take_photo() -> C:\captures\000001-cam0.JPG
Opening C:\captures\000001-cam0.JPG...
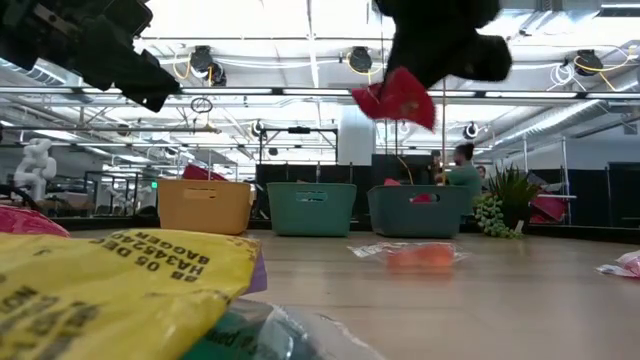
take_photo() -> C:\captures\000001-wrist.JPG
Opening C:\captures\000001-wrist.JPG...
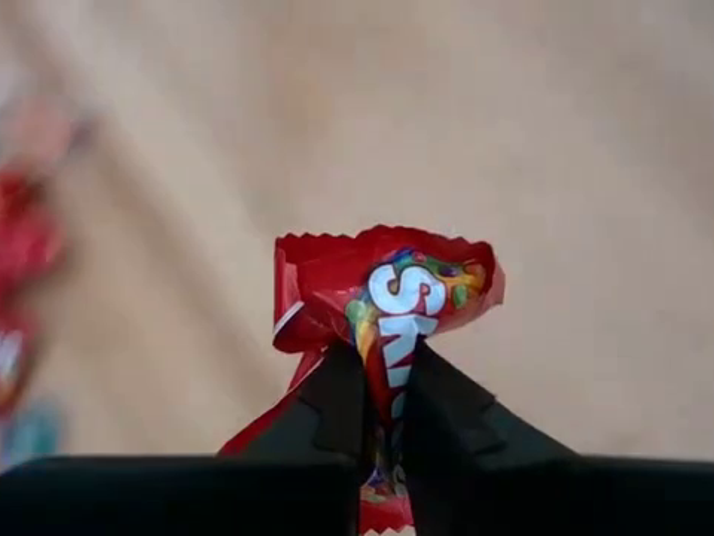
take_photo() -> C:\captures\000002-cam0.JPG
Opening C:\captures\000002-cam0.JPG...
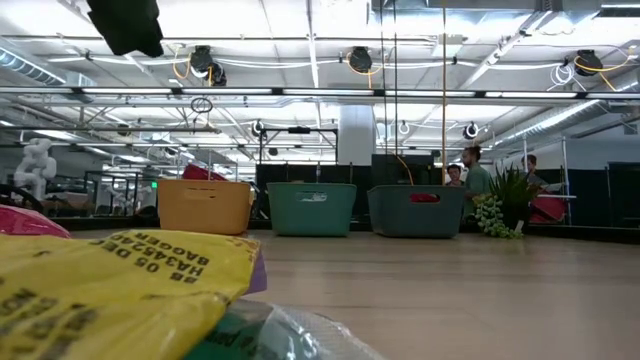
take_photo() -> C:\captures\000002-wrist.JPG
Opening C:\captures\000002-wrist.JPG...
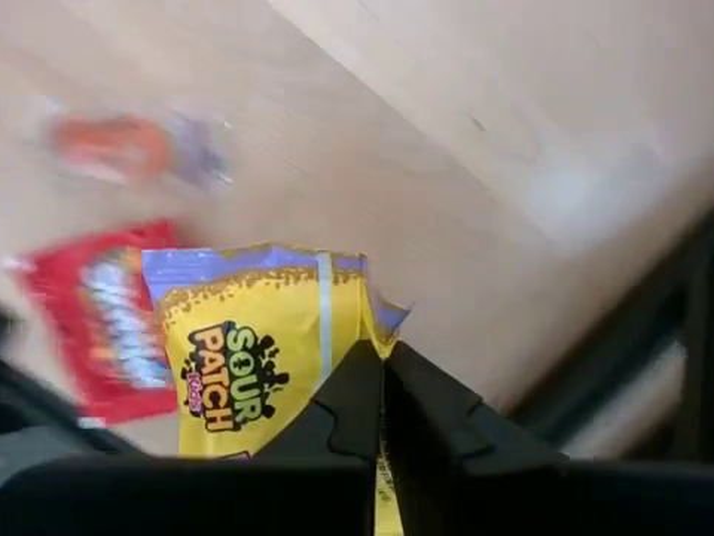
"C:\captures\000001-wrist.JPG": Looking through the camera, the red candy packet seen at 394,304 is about 8.8 cm away.
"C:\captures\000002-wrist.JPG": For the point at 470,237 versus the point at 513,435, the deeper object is the point at 470,237.
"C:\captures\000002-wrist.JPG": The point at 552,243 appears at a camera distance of 18.9 cm.
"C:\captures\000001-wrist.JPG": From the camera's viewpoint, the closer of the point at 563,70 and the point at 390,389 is the point at 390,389.
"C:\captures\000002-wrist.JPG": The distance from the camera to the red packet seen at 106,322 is 18.7 cm.
